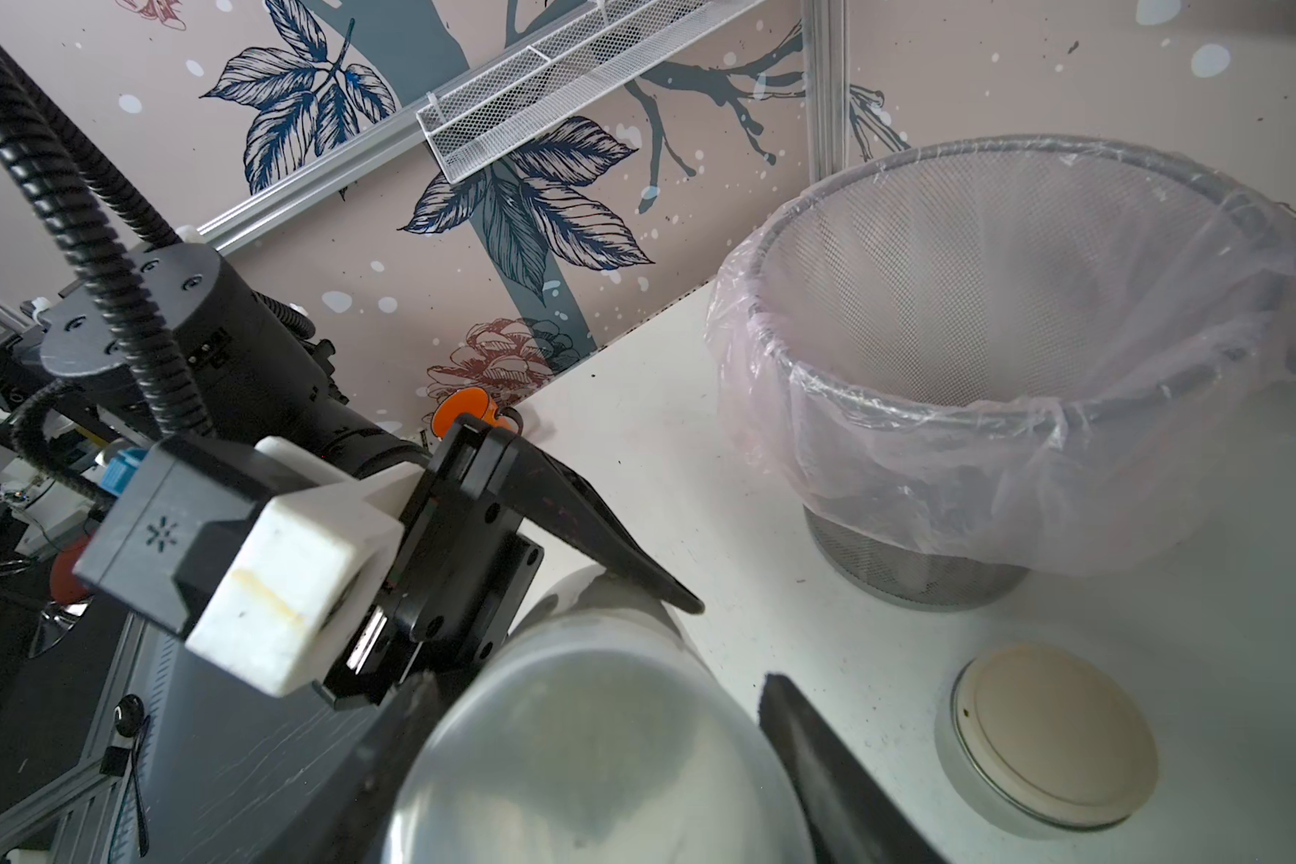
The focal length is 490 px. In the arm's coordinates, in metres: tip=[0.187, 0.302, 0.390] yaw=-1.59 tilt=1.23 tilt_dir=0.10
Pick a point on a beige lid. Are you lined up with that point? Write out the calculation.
Beige lid: pixel (1058, 740)
Spot straight below the gripper: (759, 859)
Error right in the image ≈ 0.173 m
Error up in the image ≈ 0.037 m
Image right, in the arm's axes = (cos(yaw), sin(yaw)) = (cos(-1.59), sin(-1.59)) = (-0.019, -1.000)
Image up, in the arm's axes = (-sin(yaw), cos(yaw)) = (1.000, -0.019)
Move = error right × image right + error up × image up = 0.173 × (-0.019, -1.000) + 0.037 × (1.000, -0.019) = (0.034, -0.174) m
Goal = tip + move = (0.187, 0.302) + (0.034, -0.174) = (0.221, 0.128) m
Length of the move = √(0.034² + (-0.174)²) = 0.177 m
Lined up (within 0.02 m)? 0.177 ≥ 0.02, so no
